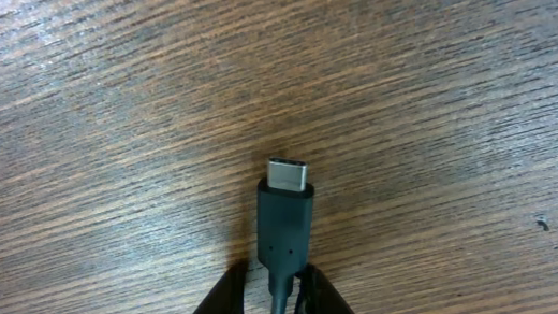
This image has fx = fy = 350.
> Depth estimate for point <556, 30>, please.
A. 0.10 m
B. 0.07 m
B
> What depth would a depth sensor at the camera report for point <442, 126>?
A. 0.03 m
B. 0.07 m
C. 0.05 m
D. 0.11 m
B
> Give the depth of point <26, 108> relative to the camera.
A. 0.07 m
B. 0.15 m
A
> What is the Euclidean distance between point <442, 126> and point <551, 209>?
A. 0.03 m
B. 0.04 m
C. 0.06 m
B
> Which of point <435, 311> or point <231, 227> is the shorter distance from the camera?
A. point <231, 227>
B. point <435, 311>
A
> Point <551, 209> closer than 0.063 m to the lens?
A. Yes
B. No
B
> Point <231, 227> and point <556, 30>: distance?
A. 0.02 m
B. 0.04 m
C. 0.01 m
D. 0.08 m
D
